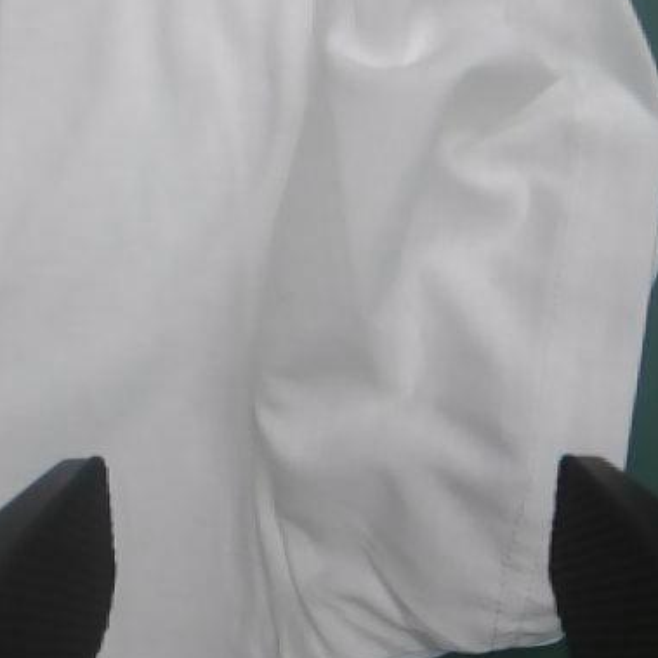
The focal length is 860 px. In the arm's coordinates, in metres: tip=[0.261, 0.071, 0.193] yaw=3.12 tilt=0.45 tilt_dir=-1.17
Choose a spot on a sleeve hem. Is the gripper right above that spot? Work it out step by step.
Sleeve hem: pixel (552, 351)
Spot straight below the gripper: (396, 430)
Gap right in the image ~ 0.041 m
Gap up in the image ~ 0.023 m
Image right, in the arm's axes = (cos(yaw), sin(yaw)) = (cos(3.12), sin(3.12)) = (-1.000, 0.022)
Image up, in the arm's axes = (-sin(yaw), cos(yaw)) = (-0.022, -1.000)
Move = gap right * image right + gap up * image up = 0.041 * (-1.000, 0.022) + 0.023 * (-0.022, -1.000) = (-0.042, -0.022) m
New position = tip + move = (0.261, 0.071) + (-0.042, -0.022) = (0.219, 0.049) m
Length of the move = sqrt((-0.042)**2 + (-0.022)**2) = 0.047 m
Lined up (within 0.02 m)? 0.047 >= 0.02, so no
